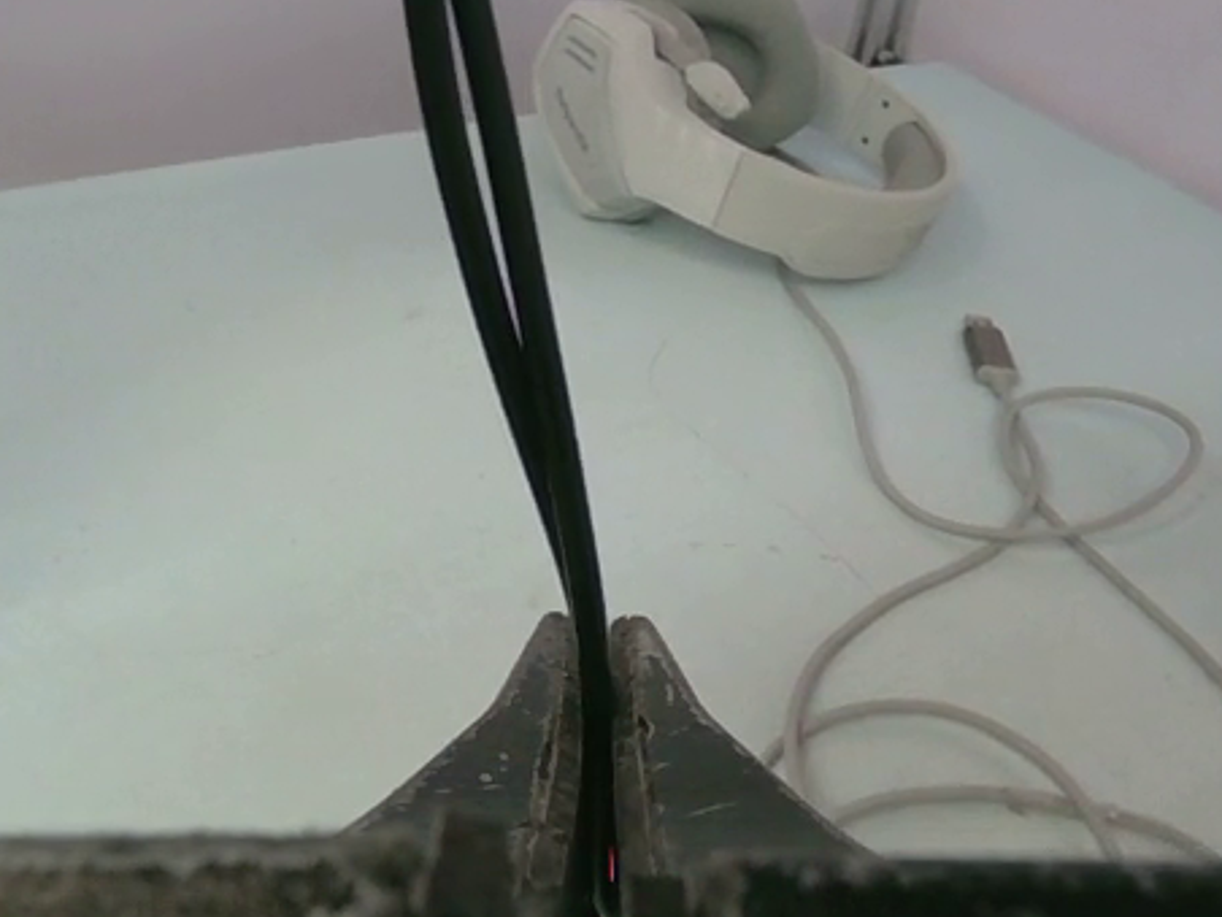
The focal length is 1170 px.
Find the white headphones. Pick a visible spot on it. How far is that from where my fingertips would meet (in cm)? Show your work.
Where the fingertips would meet: pixel (596, 645), depth ≈ 14.9 cm
White headphones: pixel (682, 68), depth ≈ 51.3 cm
Forward = object depth − fingertip depth = 51.3 − 14.9 = 36.4 cm
Right of the fingertips ≈ 3.6 cm
Down from the fingertips ≈ -21.0 cm
Distance = √(forward² + right² + down²) = √(36.4² + 3.6² + (-21.0)²) = 42.2 cm
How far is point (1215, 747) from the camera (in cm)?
35.7
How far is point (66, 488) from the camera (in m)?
0.393
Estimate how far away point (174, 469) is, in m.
0.407
